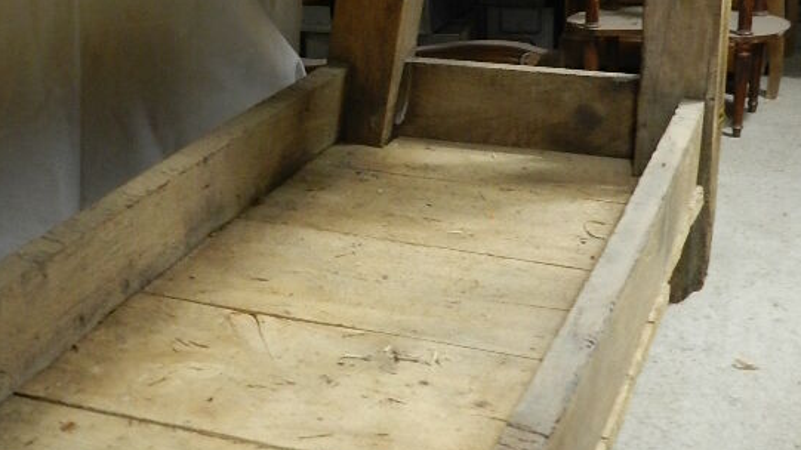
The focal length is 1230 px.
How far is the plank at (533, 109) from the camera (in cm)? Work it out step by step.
Edges: (403, 95), (636, 115)
True size ≈ 32.3 cm
Size in pixels = sqrt((636 - 403)^2 + (115 - 95)^2) = 234 px
Depth = focal length * true size / size in pixels = 1230 * 32.3 / 234 = 169.8 cm
